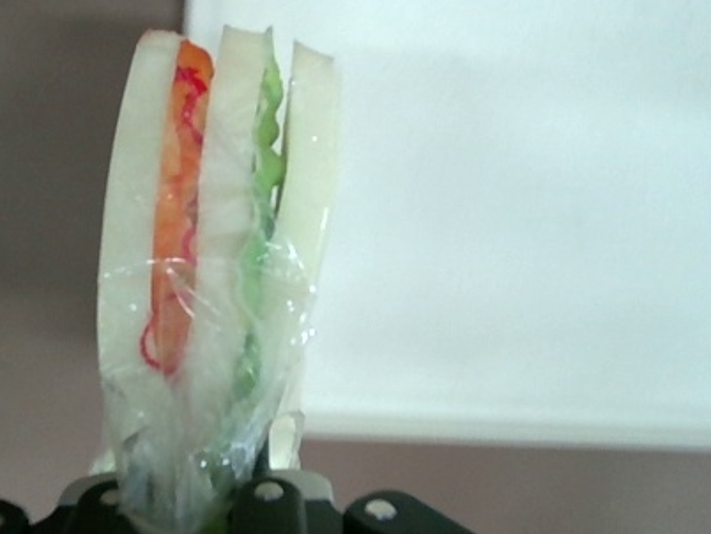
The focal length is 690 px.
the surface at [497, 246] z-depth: 32.7 centimetres.
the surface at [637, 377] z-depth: 38.2 centimetres.
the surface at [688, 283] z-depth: 35.8 centimetres.
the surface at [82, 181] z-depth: 27.9 centimetres.
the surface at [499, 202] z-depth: 31.6 centimetres.
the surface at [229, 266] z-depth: 12.4 centimetres.
